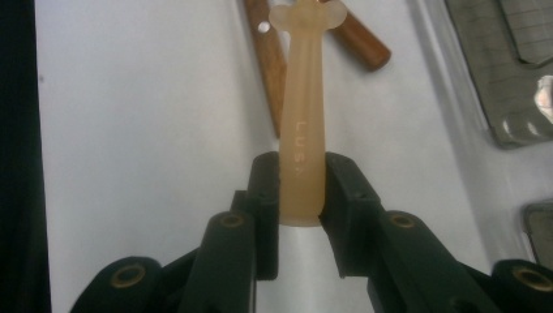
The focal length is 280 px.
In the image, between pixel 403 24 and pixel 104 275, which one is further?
pixel 403 24

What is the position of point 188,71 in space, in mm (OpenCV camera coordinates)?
(-49, -48, 158)

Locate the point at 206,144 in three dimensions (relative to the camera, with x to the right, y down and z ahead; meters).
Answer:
(-0.037, -0.007, 0.151)

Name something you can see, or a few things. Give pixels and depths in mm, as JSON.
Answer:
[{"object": "beige plastic spoon", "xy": [301, 124], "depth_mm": 81}]

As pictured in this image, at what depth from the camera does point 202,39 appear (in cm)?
16.2

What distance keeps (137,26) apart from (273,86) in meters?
0.087

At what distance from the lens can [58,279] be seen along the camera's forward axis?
0.135 metres

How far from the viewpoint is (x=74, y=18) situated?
159 millimetres

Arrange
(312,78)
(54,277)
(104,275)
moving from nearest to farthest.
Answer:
(104,275)
(312,78)
(54,277)

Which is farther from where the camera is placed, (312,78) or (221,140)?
(221,140)

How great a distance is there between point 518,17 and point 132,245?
216 mm

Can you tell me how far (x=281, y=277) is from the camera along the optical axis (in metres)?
0.142

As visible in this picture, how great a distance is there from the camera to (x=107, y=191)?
0.144m

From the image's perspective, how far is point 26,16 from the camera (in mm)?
161

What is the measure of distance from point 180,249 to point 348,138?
0.346 feet

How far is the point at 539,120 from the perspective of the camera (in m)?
0.131

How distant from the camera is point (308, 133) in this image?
0.264 feet
